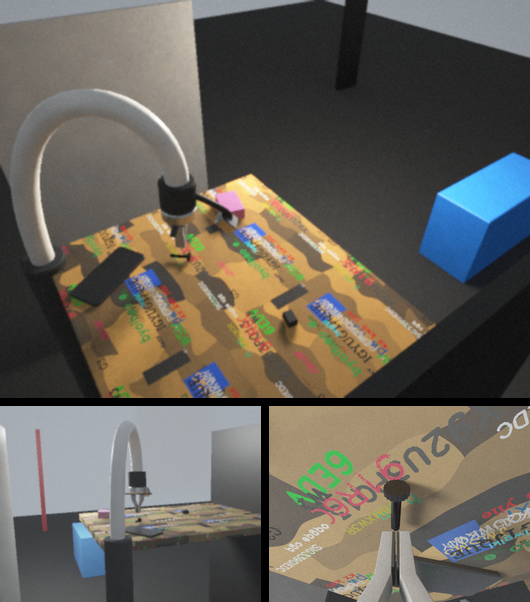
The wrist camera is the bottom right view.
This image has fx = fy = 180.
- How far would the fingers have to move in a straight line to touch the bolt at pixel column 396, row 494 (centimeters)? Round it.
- 3cm
